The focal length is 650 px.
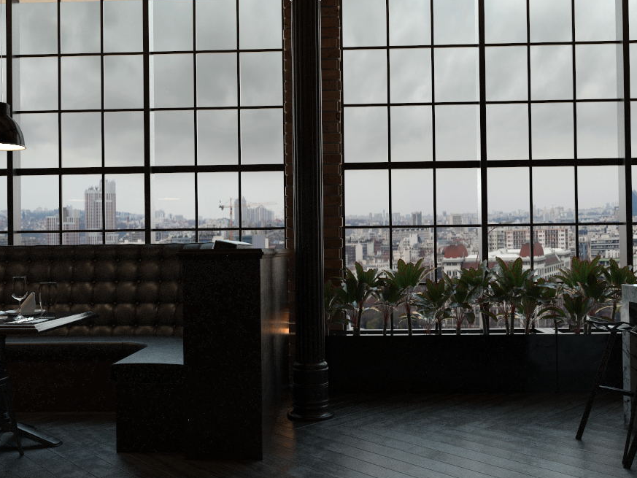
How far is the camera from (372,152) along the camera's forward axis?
5707 mm

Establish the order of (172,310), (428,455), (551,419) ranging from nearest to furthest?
(428,455) < (551,419) < (172,310)

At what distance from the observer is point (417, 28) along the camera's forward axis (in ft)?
18.7

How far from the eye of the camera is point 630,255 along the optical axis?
5540mm

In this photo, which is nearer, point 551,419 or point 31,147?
point 551,419

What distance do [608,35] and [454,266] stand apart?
2421 millimetres

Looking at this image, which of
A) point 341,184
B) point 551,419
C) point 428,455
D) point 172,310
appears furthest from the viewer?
point 341,184

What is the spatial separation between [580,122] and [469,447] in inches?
129

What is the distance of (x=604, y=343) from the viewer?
16.5 ft

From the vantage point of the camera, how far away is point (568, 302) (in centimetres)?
517

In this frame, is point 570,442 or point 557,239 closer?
point 570,442

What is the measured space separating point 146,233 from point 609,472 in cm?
402

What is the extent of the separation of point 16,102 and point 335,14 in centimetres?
295

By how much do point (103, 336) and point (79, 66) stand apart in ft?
8.30

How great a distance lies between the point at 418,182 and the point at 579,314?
172cm

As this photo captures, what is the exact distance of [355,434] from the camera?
3.98 meters

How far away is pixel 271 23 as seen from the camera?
5751mm

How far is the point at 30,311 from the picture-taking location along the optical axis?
401cm

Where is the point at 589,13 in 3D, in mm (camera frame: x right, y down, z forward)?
(2368, -1967, 5667)

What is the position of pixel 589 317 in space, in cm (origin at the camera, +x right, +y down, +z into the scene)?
(159, 46, 380)

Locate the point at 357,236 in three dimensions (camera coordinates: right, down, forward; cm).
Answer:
(35, -3, 570)

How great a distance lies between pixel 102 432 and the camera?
161 inches

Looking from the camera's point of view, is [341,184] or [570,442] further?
[341,184]
